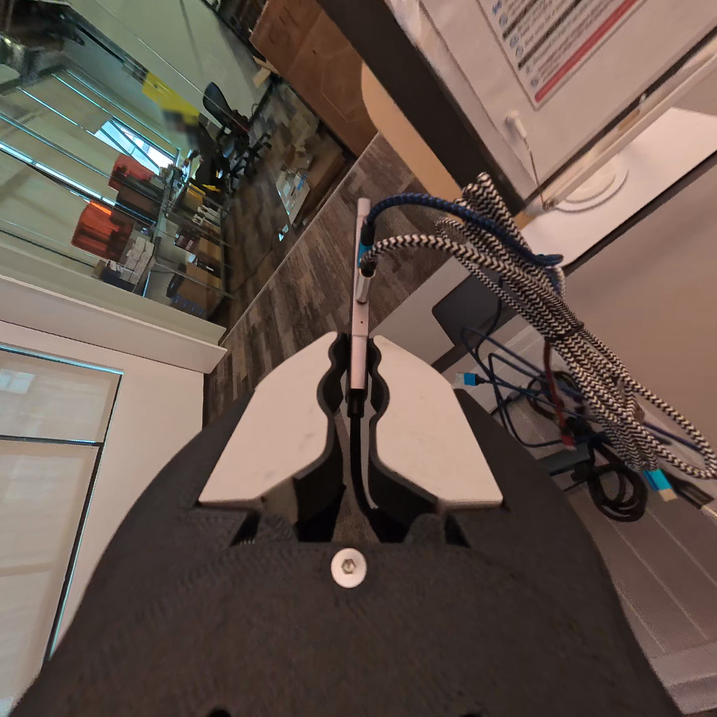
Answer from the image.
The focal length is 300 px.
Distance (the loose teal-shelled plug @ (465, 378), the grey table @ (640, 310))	21.0 cm
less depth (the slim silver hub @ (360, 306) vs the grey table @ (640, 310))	The slim silver hub
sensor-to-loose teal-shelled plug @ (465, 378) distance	38.0 cm
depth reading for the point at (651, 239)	36.3 cm
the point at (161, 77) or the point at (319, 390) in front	The point at (319, 390)
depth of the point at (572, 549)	5.6 cm
